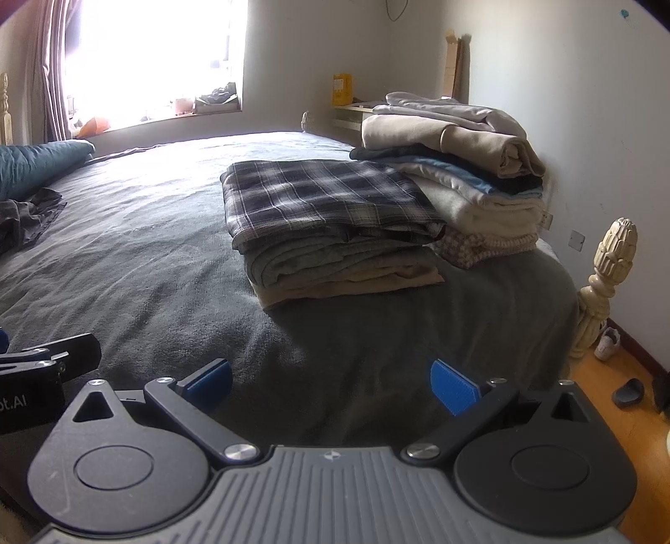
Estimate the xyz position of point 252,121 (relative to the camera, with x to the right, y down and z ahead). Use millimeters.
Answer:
(-618, -1287, 2111)

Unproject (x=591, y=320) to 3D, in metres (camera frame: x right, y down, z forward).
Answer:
(0.509, 0.064, 0.458)

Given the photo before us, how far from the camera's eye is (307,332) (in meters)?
0.302

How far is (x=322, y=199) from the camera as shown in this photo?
326 mm

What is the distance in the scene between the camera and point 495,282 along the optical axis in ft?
1.303

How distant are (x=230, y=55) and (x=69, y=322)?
2.999 metres

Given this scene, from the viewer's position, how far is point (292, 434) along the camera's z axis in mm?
252

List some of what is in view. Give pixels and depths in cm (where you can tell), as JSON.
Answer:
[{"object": "crumpled dark garment", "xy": [25, 218]}, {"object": "carved bedpost", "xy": [603, 276]}, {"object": "folded plaid shirt", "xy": [323, 197], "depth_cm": 33.9}]

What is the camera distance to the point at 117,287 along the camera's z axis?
33.2cm

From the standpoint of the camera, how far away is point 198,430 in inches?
2.49

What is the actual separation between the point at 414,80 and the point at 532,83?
103.0cm

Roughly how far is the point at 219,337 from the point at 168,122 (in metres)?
2.355

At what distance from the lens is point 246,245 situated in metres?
0.284

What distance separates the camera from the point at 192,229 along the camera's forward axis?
470 millimetres

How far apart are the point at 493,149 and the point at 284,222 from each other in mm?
264

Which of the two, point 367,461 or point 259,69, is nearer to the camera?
point 367,461

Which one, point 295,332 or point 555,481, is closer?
point 555,481

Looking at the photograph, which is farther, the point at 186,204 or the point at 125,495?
the point at 186,204
